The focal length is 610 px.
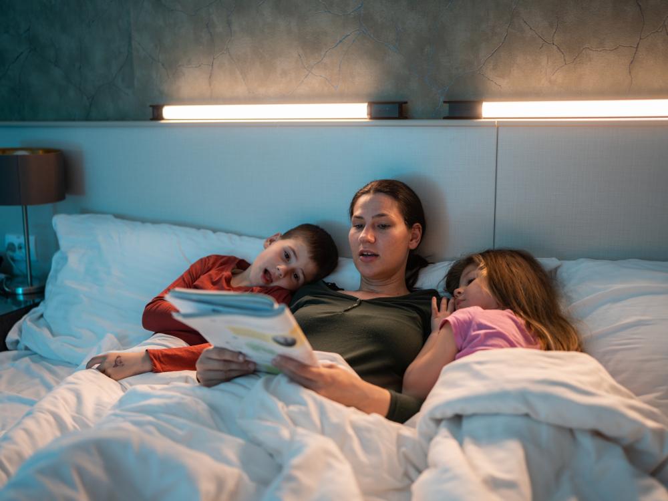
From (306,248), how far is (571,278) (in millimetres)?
759

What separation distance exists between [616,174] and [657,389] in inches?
25.6

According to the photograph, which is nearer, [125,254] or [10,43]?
[125,254]

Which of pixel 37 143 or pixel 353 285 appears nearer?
pixel 353 285

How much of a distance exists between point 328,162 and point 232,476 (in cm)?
122

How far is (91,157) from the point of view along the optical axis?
2473 millimetres

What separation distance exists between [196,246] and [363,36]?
918mm

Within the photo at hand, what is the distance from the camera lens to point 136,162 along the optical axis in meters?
2.37

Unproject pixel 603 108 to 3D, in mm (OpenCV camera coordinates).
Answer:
(763, -402, 1727)

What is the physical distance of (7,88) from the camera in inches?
109

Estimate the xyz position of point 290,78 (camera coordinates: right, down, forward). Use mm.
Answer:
(-155, -619, 2193)

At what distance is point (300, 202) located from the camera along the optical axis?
2.09 m

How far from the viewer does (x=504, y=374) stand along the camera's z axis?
3.69 ft

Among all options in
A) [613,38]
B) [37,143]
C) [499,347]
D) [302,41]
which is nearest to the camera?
[499,347]

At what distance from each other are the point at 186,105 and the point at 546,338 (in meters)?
1.56

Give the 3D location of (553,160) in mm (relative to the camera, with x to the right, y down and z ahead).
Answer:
(630, -258, 1750)

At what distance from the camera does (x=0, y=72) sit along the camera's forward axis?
2.76m

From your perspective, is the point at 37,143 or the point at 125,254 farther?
the point at 37,143

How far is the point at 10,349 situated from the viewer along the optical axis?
2164 mm

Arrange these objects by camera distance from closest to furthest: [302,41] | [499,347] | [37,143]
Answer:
1. [499,347]
2. [302,41]
3. [37,143]

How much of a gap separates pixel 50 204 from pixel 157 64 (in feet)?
2.57

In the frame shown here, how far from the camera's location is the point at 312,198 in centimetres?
207

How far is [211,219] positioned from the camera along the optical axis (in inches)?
89.3
